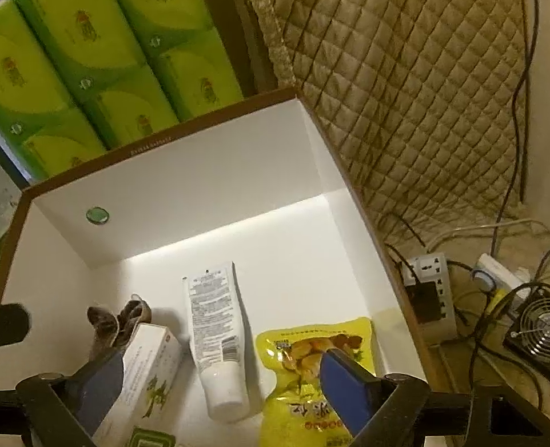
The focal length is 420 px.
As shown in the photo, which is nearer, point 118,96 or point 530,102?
point 118,96

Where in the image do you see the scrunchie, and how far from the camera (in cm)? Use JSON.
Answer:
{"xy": [115, 319], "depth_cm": 29.9}

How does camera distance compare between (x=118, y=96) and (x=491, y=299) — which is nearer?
(x=118, y=96)

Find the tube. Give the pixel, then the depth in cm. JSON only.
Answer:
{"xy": [218, 316], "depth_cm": 32.2}

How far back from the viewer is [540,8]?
0.48 meters

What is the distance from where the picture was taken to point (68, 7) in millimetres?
325

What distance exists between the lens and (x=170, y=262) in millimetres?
385

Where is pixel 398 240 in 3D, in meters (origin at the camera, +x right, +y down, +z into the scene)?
(0.210, 0.027, 0.711)

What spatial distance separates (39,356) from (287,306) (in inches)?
7.60

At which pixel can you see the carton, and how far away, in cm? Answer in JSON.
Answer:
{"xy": [149, 373], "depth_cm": 26.9}

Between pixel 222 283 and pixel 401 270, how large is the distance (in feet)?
1.27

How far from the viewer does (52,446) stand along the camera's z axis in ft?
0.19

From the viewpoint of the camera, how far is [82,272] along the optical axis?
38.3 centimetres

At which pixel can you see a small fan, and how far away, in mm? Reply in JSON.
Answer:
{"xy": [549, 339], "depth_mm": 513}

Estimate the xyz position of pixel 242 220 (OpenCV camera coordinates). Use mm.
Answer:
(-30, -2, 395)

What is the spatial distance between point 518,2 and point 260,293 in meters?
0.57

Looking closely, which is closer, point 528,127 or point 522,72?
point 522,72

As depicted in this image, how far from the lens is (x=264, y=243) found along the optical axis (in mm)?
374

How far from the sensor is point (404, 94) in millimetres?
563

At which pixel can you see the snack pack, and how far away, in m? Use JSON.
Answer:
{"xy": [309, 396], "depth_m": 0.253}

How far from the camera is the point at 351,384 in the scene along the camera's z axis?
0.11 m

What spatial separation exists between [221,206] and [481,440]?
0.33 metres
